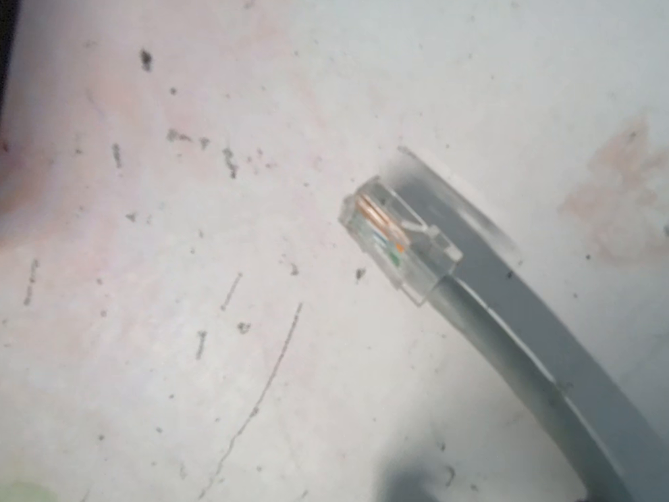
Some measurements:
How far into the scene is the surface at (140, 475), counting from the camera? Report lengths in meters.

0.123

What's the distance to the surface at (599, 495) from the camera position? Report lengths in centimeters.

8.2

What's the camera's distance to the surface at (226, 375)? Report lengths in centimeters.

11.2

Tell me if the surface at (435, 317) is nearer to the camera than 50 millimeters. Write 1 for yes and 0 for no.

0

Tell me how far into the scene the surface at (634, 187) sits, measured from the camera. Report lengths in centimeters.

7.5

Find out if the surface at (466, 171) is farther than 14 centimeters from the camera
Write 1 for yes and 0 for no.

0

